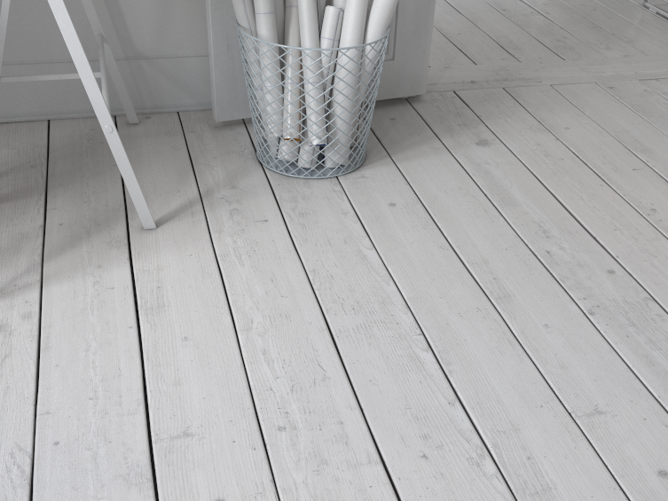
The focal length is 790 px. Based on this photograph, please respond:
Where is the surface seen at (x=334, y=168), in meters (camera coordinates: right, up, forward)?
(0.00, 0.21, 2.05)

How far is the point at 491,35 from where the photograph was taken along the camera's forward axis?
9.93 feet

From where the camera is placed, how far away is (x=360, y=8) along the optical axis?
6.19ft

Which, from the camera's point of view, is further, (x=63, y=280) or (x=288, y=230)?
(x=288, y=230)

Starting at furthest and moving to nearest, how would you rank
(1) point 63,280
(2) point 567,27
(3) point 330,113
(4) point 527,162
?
1. (2) point 567,27
2. (4) point 527,162
3. (3) point 330,113
4. (1) point 63,280

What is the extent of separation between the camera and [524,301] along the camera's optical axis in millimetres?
1599

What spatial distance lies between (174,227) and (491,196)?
30.6 inches

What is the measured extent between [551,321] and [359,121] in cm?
72

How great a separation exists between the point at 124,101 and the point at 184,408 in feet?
3.75

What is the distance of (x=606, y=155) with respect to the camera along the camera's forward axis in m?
2.19

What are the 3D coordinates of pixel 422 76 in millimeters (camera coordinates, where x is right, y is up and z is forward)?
(271, 529, 2403)

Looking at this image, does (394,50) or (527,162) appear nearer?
(527,162)

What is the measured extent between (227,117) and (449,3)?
5.08 ft

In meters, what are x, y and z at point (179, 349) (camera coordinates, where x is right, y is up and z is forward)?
(-0.28, -0.18, 1.44)

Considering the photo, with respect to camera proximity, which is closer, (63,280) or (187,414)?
(187,414)

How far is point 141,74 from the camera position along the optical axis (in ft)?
7.36

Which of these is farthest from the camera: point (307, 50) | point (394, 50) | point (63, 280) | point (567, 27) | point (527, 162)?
point (567, 27)

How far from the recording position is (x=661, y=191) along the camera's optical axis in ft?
6.64

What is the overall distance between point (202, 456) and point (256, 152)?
1.05 meters

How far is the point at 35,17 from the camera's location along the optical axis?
2.10 metres

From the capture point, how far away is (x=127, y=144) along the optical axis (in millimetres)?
2130

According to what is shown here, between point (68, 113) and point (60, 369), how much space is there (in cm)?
107

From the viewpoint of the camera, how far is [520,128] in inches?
91.2
